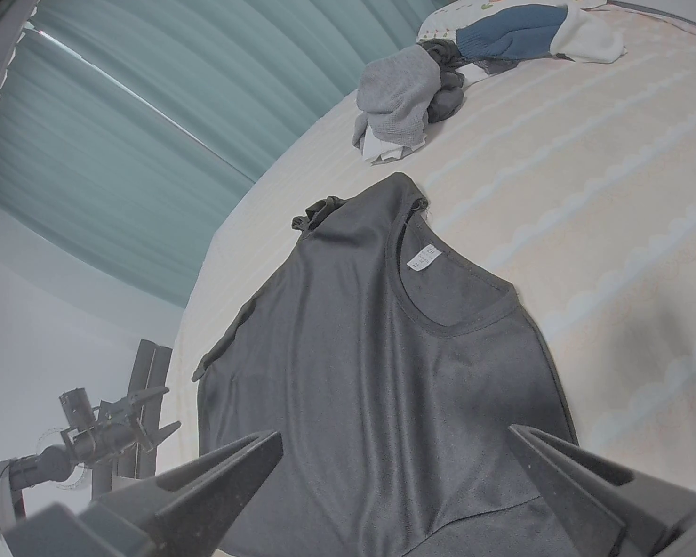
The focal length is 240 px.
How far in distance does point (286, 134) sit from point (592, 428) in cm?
172.6

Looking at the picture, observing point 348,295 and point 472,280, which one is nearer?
point 472,280

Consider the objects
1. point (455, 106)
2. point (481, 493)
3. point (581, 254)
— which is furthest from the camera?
point (455, 106)

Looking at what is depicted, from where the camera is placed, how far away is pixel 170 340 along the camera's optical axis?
2156 millimetres

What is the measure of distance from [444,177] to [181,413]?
810 mm

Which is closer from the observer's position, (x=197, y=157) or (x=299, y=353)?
(x=299, y=353)

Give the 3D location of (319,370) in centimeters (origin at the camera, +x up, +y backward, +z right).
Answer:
(-10.1, -26.0, -3.3)

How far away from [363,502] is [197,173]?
6.258ft

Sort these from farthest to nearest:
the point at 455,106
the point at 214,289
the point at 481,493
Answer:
1. the point at 214,289
2. the point at 455,106
3. the point at 481,493

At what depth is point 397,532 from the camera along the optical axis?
11.9 centimetres

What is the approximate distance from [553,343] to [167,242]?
2379 mm

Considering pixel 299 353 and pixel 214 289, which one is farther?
pixel 214 289

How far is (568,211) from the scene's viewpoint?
15.3cm

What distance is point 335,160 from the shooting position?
1.863 ft

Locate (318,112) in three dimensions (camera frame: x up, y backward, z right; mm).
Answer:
(982, -1333, -198)

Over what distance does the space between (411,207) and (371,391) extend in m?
0.201

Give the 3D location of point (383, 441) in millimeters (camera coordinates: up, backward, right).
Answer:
(-131, -169, 26)

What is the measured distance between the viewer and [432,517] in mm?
112

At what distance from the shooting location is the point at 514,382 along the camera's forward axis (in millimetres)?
127

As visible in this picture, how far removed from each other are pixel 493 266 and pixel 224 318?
590mm

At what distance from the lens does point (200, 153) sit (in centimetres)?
139.7

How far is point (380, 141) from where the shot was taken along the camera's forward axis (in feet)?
1.210

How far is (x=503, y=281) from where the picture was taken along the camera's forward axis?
0.165 m
